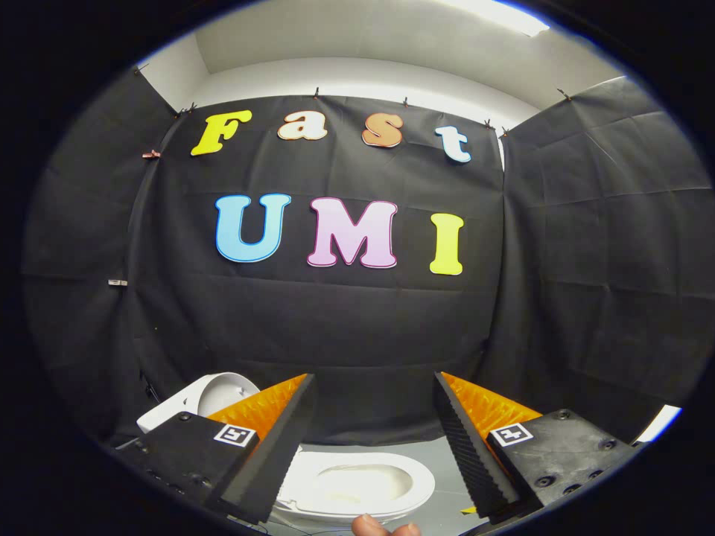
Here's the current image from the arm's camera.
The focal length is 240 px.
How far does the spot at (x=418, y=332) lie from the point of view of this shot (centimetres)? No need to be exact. 95 centimetres
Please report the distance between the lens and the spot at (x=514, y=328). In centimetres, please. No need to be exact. 90 centimetres
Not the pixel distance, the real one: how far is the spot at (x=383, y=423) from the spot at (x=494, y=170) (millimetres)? 1575 millimetres
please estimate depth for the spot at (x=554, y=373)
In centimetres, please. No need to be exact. 64 centimetres
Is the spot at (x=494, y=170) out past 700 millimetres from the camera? Yep
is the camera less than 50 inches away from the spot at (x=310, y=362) Yep
